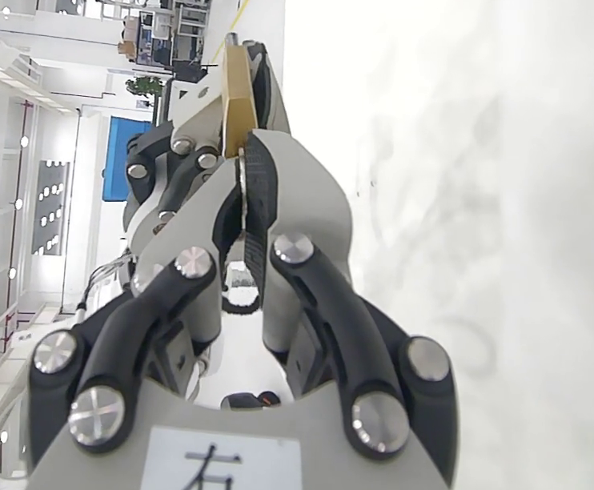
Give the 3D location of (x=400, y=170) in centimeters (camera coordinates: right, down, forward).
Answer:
(7.1, -5.1, 27.0)

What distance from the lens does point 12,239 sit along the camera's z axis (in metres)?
5.090

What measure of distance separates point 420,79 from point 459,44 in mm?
34

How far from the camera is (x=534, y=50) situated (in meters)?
0.173

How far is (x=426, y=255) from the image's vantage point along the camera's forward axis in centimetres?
25.6

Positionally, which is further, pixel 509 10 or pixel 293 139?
pixel 509 10

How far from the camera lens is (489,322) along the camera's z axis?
0.713 ft

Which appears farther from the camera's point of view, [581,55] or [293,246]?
[581,55]

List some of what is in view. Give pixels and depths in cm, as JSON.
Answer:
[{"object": "key", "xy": [242, 204], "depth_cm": 11.6}]

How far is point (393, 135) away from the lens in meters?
0.275

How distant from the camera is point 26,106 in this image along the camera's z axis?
5.018 metres

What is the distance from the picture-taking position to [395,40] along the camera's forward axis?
26.1cm

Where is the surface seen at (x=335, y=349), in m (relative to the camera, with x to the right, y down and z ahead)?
(0.007, 0.018, 0.076)

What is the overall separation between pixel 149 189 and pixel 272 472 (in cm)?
13.5

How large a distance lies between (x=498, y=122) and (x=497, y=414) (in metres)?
0.140

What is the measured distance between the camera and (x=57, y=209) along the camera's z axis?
5273 mm

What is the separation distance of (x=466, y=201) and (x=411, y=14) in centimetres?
13.0

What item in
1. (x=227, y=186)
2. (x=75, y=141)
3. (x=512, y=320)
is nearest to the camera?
(x=227, y=186)
